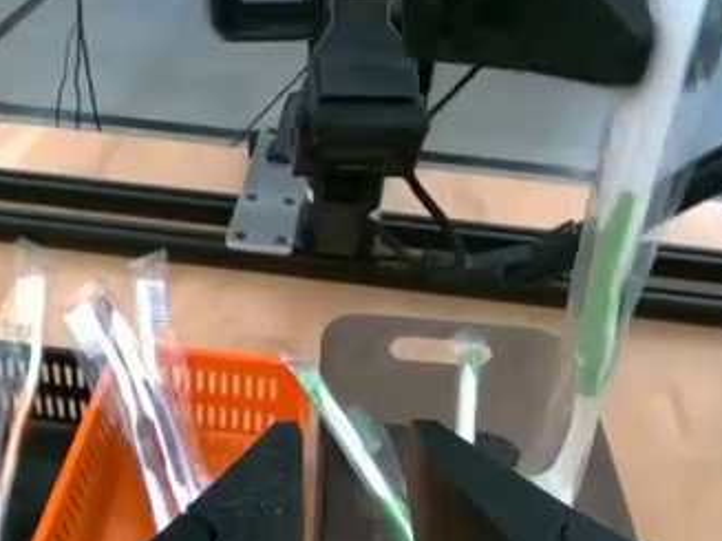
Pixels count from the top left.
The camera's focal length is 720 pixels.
Operator: Is the point at (475,308) farther from the camera than the point at (100,372)?
Robot: yes
Operator: the depth at the point at (310,168)? No need to be exact. Answer in a sentence.
Robot: It's roughly 0.51 metres from the lens.
Operator: How far is the point at (641,526) from where the picture was taken? No need to be exact. Tell me briefly.
Robot: Approximately 0.41 metres.
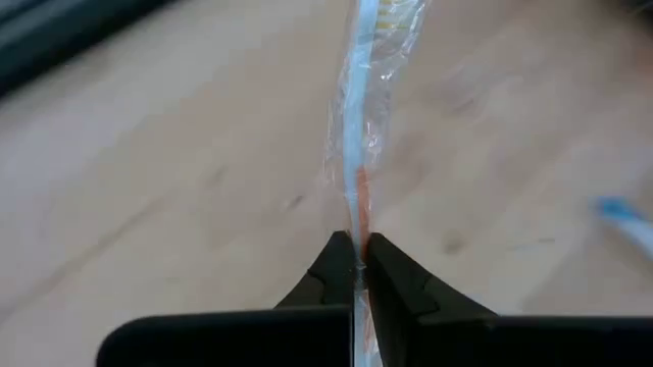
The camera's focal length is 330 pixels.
Operator: Is the point at (403,259) farther from the camera than the point at (103,88)?
Robot: no
Operator: the depth at the point at (164,270)? No need to be exact. Answer in a sentence.
Robot: It's roughly 0.19 metres from the lens.
Operator: How far is the point at (472,134) from where the picture was taken? No need to be exact. Tell me briefly.
Robot: Approximately 0.22 metres.
